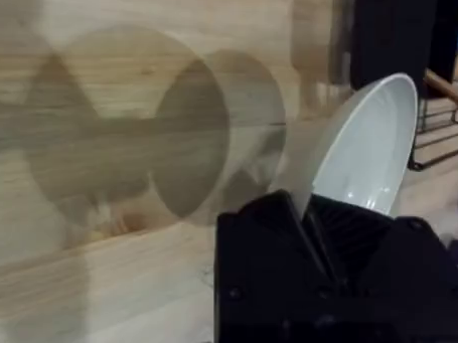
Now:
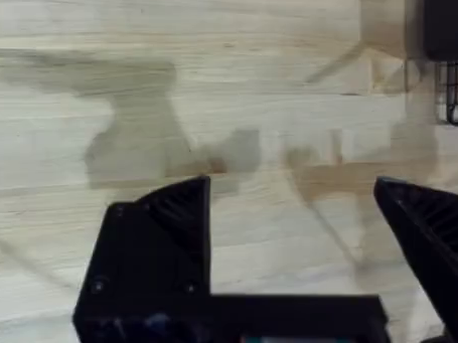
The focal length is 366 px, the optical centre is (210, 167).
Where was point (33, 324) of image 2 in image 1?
out of view
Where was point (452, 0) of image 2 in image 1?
[387, 37]
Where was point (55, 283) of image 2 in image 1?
out of view
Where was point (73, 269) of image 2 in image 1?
out of view
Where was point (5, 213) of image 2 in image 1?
out of view
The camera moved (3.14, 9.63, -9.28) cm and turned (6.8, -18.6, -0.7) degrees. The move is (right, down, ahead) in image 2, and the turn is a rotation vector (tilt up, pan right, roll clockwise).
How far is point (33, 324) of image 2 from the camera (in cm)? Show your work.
Match in image 1: out of view, so can't triangulate
Depth by eye ≈ 39.4 cm
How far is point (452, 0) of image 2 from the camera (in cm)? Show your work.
Match in image 1: (387, 37)
Lens distortion: small
With the camera's turn undone = (387, 37) rotated by (-6.8, 18.6, 0.7) degrees = (558, 62)
Parallax in x = 558 − 452 = 106 px
Pixels from centre = 558 − 210 = 348 px
Depth = (focal length × move right − pixels from centre × move ahead) / parallax = (366 × 3.14 − 348 × (-9.28)) / 106 = (1149.24 − (-3229.44)) / 106 = 4378.68 / 106 = 41.3 cm
